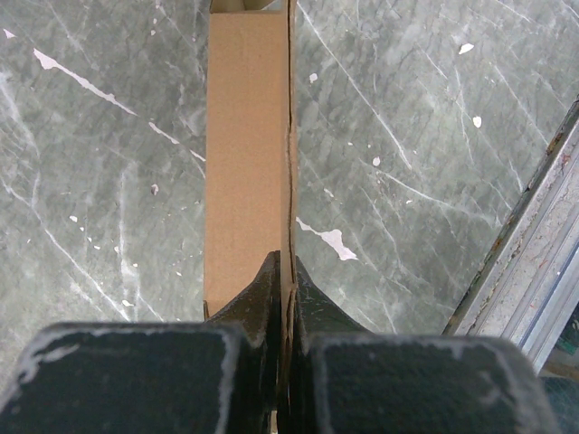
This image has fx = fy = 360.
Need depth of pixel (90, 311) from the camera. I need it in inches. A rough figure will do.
11 in.
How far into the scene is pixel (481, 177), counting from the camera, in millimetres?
328 mm.
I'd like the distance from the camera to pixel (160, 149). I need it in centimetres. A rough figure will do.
30 cm.
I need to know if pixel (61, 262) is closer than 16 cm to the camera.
No.
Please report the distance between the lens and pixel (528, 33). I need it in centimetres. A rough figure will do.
34 cm.
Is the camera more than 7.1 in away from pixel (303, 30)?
Yes.
